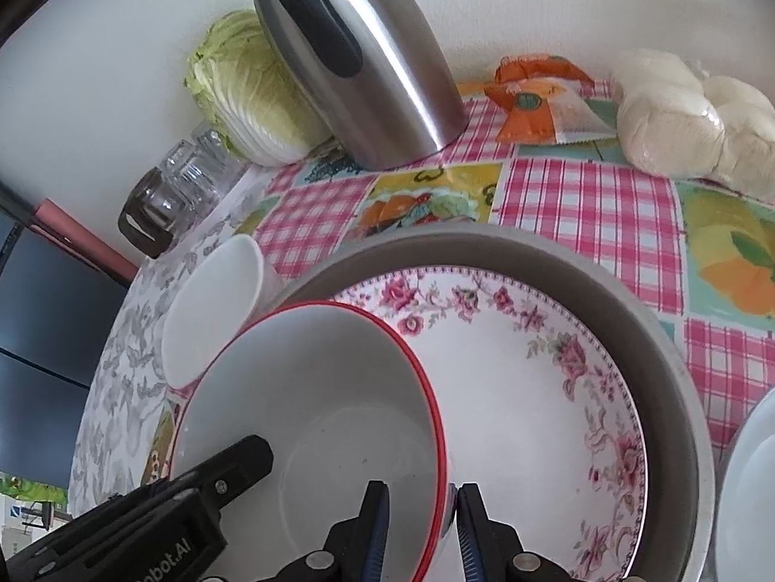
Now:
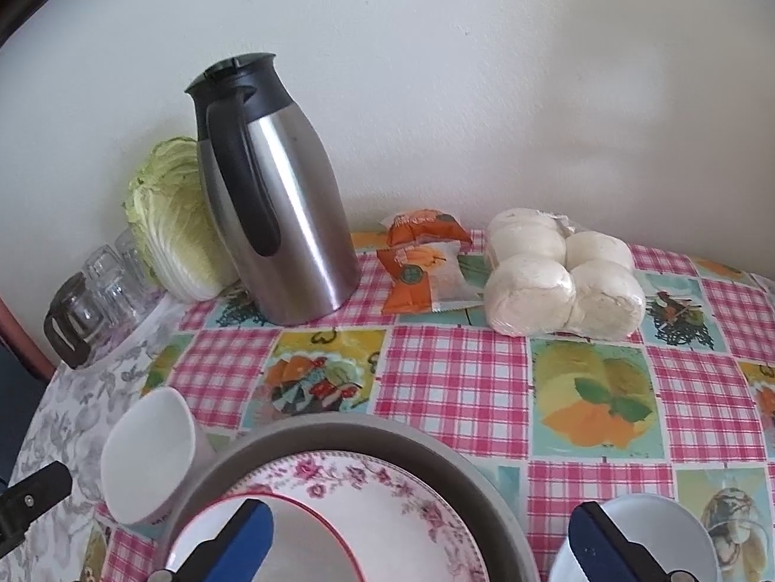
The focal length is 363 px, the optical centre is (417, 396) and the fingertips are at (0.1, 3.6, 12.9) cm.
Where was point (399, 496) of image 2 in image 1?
[525, 330]
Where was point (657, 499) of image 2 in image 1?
out of view
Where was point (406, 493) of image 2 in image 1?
[535, 325]
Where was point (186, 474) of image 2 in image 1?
[250, 313]
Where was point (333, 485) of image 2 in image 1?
[433, 316]
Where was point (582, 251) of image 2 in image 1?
[722, 94]
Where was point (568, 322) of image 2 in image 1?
[718, 167]
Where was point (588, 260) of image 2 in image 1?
[732, 100]
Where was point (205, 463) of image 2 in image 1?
[272, 296]
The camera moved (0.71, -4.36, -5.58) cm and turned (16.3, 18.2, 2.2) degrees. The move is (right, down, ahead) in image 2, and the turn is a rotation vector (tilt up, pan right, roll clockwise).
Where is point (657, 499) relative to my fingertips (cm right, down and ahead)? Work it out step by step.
In image 1: out of view, so can't triangulate
Estimated depth ≈ 17.4 cm
Right of the camera ≈ 14.2 cm
Down from the camera ≈ 6.1 cm
From the fingertips = (right, down, depth) - fingertips = (14.2, 6.1, 17.4) - (0.1, 3.6, 12.9) = (14.1, 2.5, 4.5) cm
Between the fingers? no
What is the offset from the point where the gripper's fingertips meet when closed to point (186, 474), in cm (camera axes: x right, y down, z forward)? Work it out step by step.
In image 1: (250, 313)
Lens distortion: too large to triangulate
Estimated depth ≈ 20.8 cm
Right of the camera ≈ -15.8 cm
Down from the camera ≈ 5.3 cm
From the fingertips = (right, down, depth) - fingertips = (-15.8, 5.3, 20.8) - (0.1, 3.6, 12.9) = (-15.9, 1.7, 7.9) cm
Between the fingers? no
